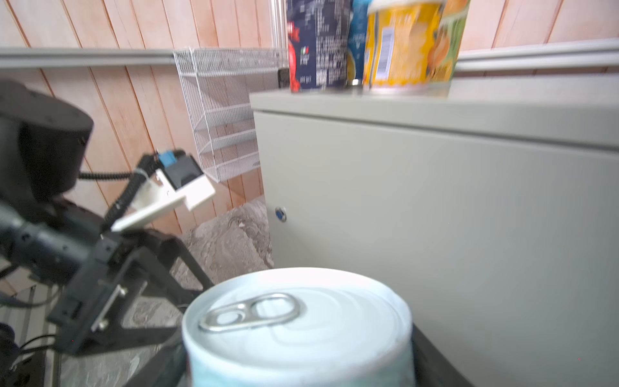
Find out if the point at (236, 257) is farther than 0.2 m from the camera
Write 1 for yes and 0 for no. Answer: 1
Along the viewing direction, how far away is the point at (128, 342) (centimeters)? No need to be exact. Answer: About 15 cm.
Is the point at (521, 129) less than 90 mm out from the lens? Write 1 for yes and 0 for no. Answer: 0
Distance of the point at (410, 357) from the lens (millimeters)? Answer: That's 69 mm.
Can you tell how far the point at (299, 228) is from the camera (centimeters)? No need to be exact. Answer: Looks like 34 cm.
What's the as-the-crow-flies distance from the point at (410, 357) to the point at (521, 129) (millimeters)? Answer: roughly 147 mm
